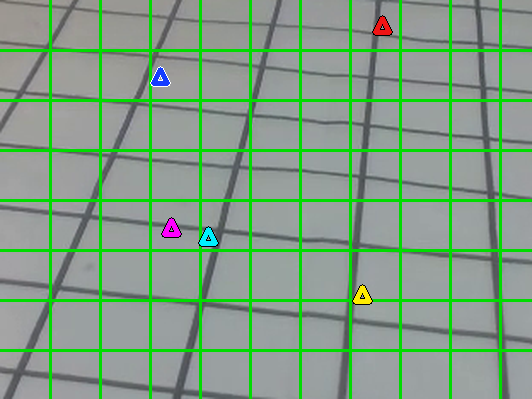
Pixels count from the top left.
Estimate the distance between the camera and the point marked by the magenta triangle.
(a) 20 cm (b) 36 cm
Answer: b
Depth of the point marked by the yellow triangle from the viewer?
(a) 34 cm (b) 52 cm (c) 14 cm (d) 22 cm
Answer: a
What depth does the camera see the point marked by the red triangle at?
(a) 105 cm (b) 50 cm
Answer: b
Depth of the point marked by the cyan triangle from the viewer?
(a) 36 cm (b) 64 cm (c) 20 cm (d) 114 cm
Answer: a
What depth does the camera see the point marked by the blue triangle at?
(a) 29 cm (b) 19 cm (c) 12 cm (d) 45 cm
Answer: d
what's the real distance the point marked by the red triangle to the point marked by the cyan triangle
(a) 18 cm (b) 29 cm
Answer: a
